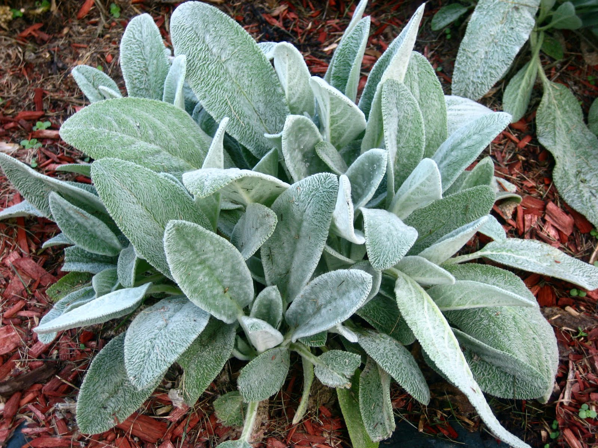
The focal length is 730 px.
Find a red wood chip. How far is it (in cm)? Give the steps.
Position in the image: (144, 427)
Opposite edges: (118, 423), (165, 432)
Apparent size = √((165 − 118)² + (432 − 423)²) = 48 px
True size ≈ 4.5 cm
Distance from the camera = focal length × true size / apparent size = 730 × 4.5 / 48 = 68.4 cm
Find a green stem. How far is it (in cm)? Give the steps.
Position in the image: (249, 421)
Opposite edges: (244, 441), (255, 401)
Apparent size = √((255 − 244)² + (441 − 401)²) = 41 px
True size ≈ 3.7 cm
Distance from the camera = focal length × true size / apparent size = 730 × 3.7 / 41 = 65.9 cm
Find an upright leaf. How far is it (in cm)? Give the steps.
Position in the image: (138, 134)
Opposite edges: (64, 122), (209, 146)
Apparent size = √((209 − 64)² + (146 − 122)²) = 147 px
True size ≈ 13.6 cm
Distance from the camera = focal length × true size / apparent size = 730 × 13.6 / 147 = 67.5 cm
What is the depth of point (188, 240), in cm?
59.5
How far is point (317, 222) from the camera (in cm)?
61.8
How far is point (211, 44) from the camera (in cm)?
70.5
